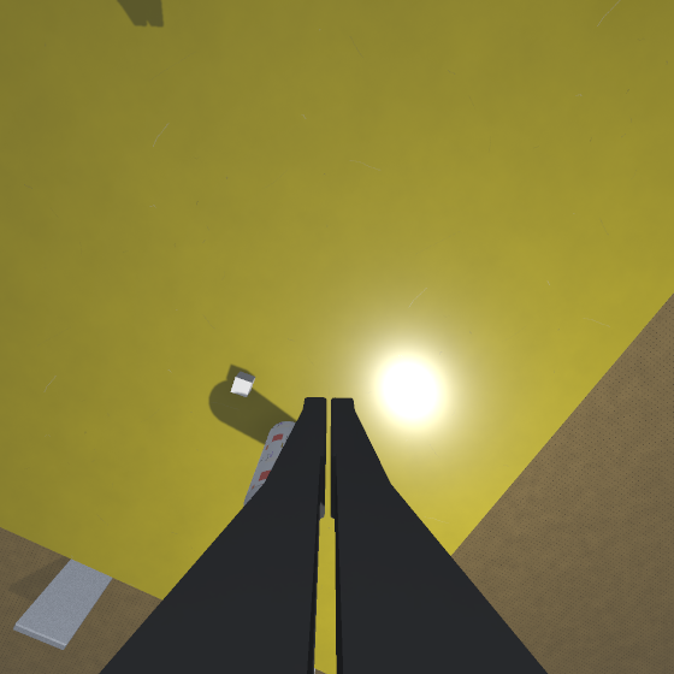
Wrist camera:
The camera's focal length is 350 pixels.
Say the depth of the block.
Answer:
42.4 centimetres
Are my fingertips within 60 centimetres of the spot at (426, 243)?
Answer:
yes
Give me the in-plane correction for aiming the gripper at the spot at (125, 84).
Answer:
21.4 centimetres left and 22.5 centimetres up
Is the spot at (283, 120) less than 10 centimetres from the gripper's fingertips?
Answer:
no
What's the left-right separation from the fingertips to the block?
Answer:
10.8 centimetres left
